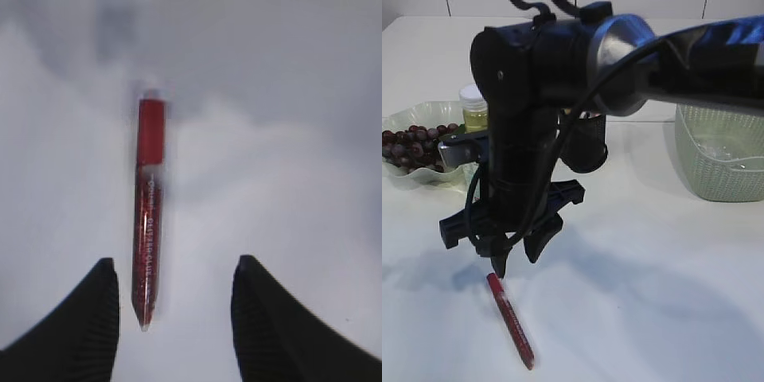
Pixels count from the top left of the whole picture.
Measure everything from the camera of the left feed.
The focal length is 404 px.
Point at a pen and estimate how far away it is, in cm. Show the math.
Position in the image: (148, 232)
Opposite edges: (143, 329), (152, 88)
Apparent span = sqrt((152 - 143)^2 + (329 - 88)^2) = 241 px
Real span: about 13.5 cm
Distance = focal length * real span / apparent span = 404 * 13.5 / 241 = 22.6 cm
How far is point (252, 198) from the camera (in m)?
0.219
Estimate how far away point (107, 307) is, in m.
0.100
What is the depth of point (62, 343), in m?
0.075
